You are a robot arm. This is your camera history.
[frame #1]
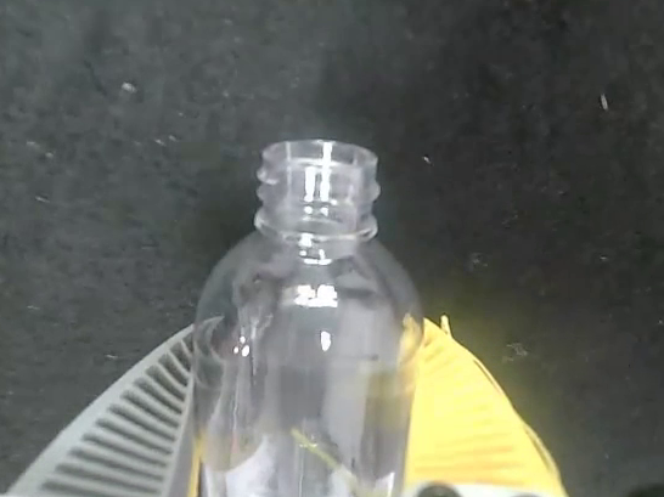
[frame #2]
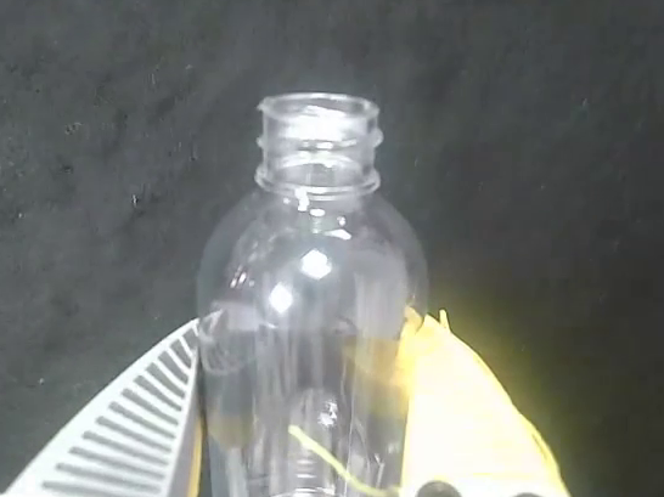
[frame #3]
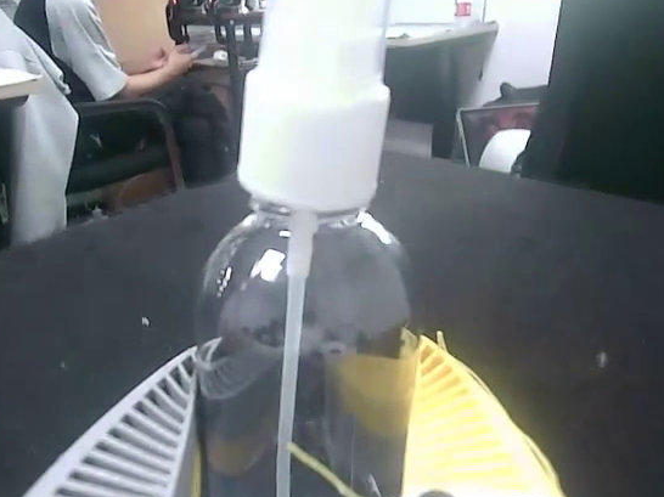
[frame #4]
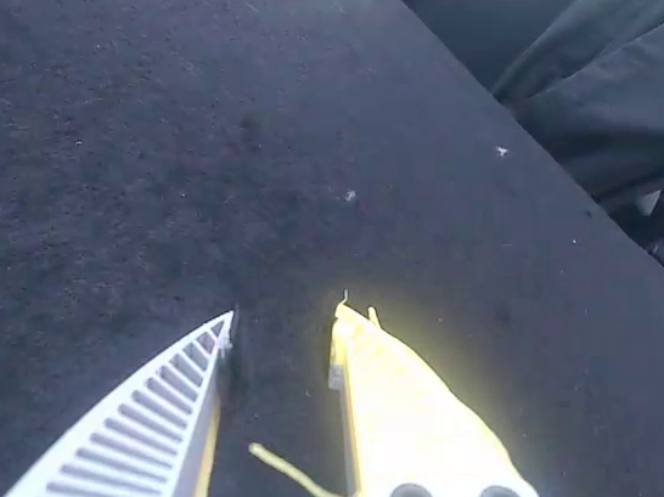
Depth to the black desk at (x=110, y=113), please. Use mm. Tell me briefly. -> Estimated at 233 mm.
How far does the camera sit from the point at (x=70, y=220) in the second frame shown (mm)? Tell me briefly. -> 190 mm or so.
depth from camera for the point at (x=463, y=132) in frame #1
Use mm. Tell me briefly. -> That's 118 mm.
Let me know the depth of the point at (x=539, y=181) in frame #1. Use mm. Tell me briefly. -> Estimated at 126 mm.
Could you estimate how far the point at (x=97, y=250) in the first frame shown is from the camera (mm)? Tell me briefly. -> It's 121 mm away.
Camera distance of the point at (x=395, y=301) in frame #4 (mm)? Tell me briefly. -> The point at (x=395, y=301) in frame #4 sits about 253 mm away.
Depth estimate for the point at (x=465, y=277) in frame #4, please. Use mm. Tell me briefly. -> Looks like 286 mm.
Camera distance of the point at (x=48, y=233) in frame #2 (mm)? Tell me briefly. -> 190 mm or so.
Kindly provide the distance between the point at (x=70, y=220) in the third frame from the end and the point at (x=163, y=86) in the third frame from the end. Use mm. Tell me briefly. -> Roughly 57 mm in a straight line.
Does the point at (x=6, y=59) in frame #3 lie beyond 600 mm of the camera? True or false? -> true
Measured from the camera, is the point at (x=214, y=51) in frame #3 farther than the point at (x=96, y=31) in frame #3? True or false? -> true
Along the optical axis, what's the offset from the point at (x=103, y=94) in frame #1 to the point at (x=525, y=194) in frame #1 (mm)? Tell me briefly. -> 23 mm behind.
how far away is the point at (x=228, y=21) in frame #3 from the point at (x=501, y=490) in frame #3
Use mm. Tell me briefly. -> Roughly 2148 mm.
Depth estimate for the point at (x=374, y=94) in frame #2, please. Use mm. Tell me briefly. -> 190 mm, roughly.
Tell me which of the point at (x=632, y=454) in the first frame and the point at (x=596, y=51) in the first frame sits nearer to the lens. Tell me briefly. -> The point at (x=596, y=51) in the first frame is nearer the lens.
